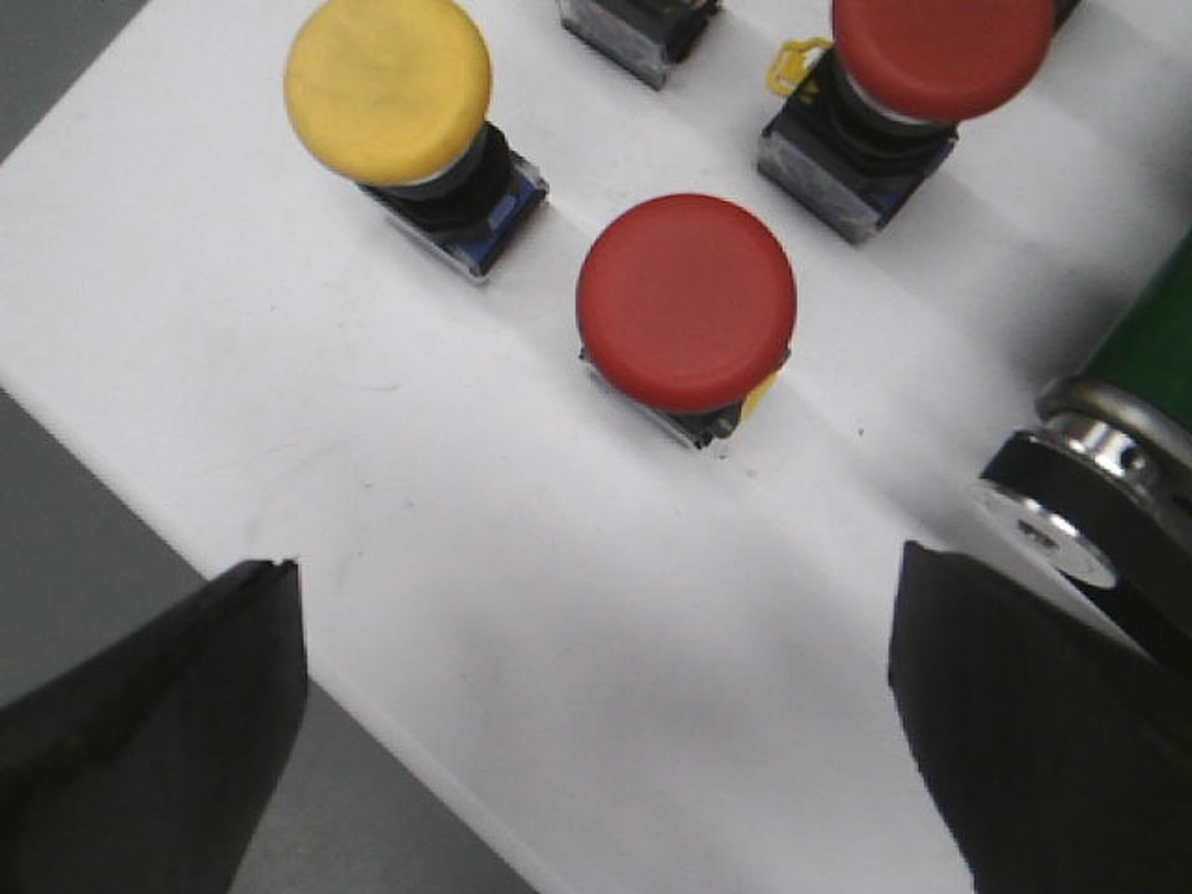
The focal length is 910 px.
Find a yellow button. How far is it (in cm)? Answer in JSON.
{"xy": [386, 75], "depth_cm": 16.4}
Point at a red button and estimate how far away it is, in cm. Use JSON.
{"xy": [684, 297], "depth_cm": 15.6}
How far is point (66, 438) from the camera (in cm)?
23.5
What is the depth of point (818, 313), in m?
0.228
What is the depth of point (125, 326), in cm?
23.8
